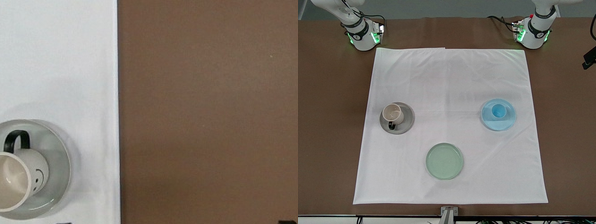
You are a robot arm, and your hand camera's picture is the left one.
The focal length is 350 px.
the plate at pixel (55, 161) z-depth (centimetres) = 67.4
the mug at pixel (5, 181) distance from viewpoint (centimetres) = 68.2
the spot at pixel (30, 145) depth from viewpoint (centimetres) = 67.6
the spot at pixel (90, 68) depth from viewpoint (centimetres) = 66.2
